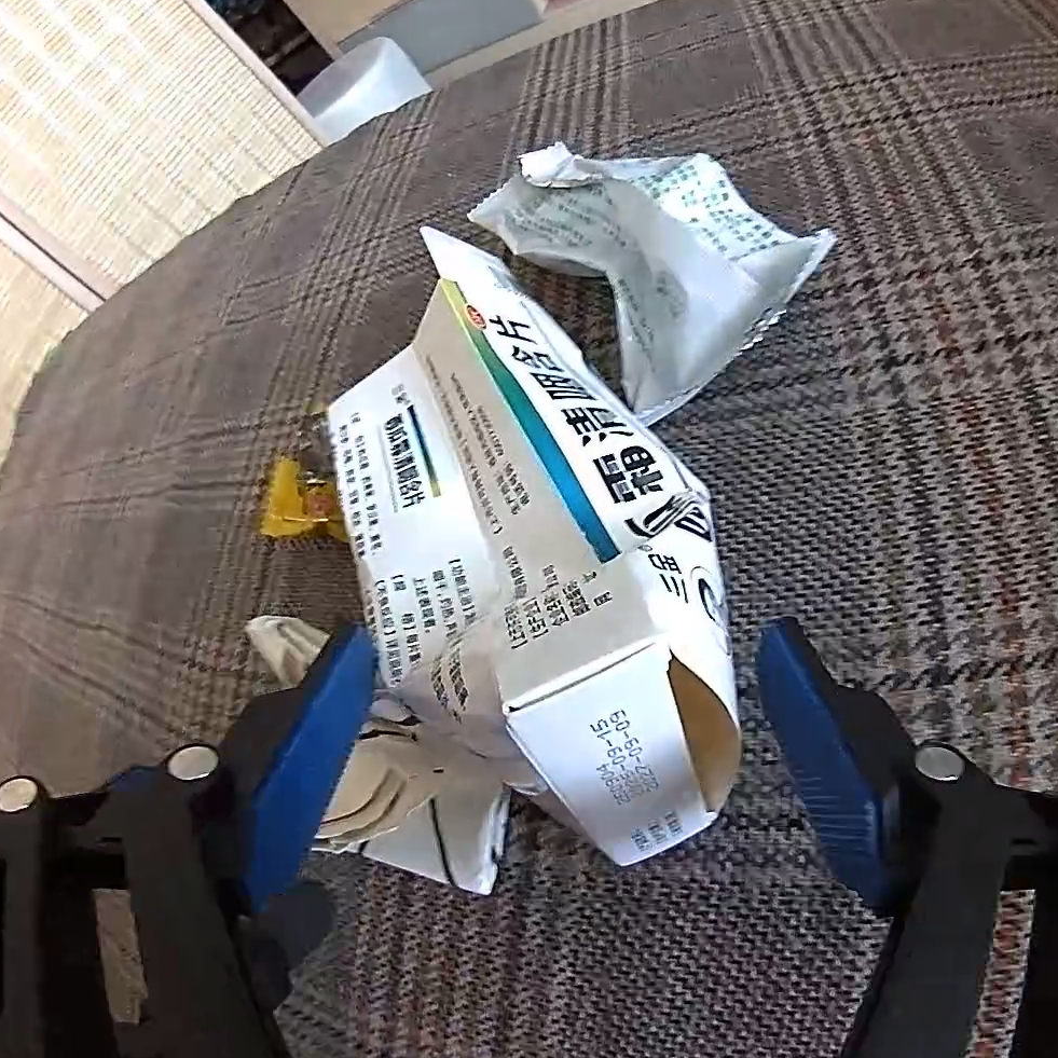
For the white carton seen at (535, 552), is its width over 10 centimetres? No
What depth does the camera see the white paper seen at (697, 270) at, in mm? About 150 millimetres
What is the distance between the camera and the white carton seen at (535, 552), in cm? About 11.8 centimetres
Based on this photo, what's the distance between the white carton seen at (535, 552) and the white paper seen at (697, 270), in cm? About 7.8 centimetres
